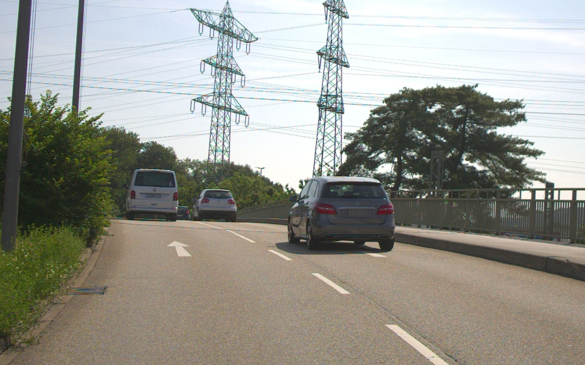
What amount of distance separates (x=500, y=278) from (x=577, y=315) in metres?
4.54

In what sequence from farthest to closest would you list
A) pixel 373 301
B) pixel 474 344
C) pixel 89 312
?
pixel 373 301, pixel 89 312, pixel 474 344

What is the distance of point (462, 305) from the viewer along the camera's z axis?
1323cm

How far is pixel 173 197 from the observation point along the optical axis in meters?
42.1

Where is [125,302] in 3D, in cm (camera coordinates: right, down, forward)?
(-199, 142, 1351)

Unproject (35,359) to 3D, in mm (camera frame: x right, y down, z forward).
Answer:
(-2119, 1454, 9372)

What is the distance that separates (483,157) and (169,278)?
5236 centimetres

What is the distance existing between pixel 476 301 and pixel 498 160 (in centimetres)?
5386

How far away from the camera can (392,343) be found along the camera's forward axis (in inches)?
403

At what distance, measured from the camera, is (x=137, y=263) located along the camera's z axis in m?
19.3

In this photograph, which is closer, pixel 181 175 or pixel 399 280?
pixel 399 280

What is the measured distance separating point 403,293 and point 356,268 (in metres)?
3.99

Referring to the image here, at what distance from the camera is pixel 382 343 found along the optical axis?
33.9 ft

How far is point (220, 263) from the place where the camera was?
63.8ft

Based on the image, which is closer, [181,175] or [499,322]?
[499,322]

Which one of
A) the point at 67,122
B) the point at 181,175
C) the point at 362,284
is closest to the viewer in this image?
the point at 362,284

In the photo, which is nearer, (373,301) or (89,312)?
(89,312)

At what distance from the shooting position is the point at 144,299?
1393cm

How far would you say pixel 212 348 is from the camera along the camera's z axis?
10.0 metres

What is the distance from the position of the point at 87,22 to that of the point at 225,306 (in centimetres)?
2042

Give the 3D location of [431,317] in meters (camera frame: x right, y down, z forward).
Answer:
(1.49, 1.44, 12.14)

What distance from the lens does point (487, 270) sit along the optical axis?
18125mm

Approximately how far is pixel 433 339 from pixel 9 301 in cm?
392
